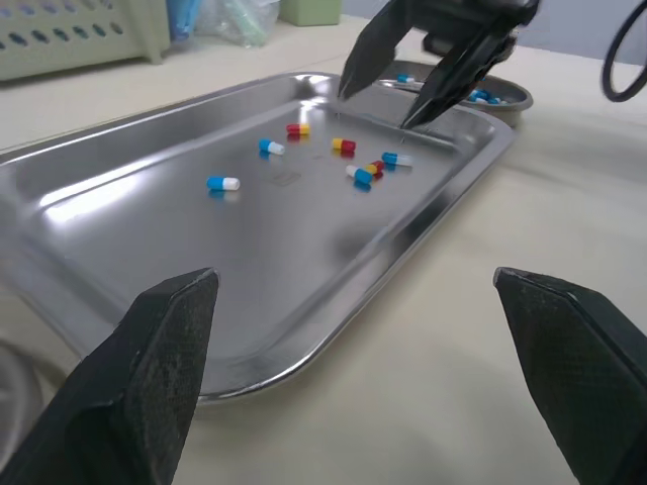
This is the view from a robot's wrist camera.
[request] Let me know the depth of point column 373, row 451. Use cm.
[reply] 12.2 cm
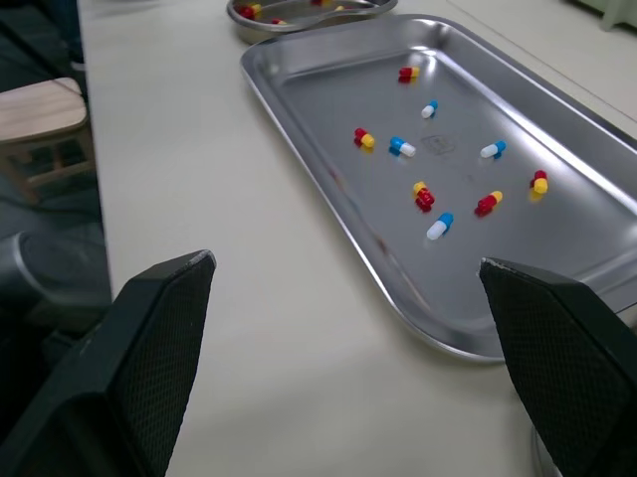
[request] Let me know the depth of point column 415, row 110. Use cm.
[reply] 31.1 cm
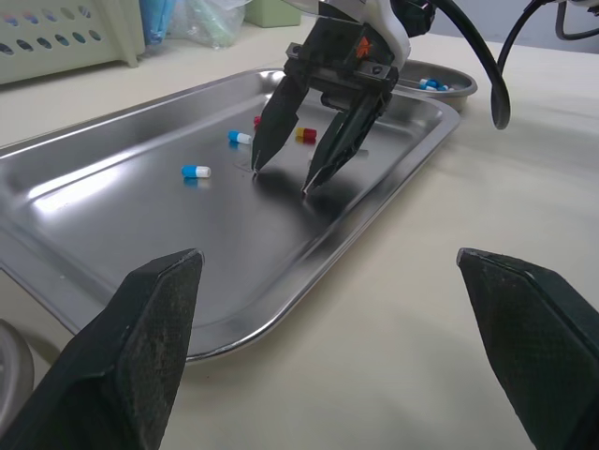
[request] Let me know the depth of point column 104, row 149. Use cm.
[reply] 26.1 cm
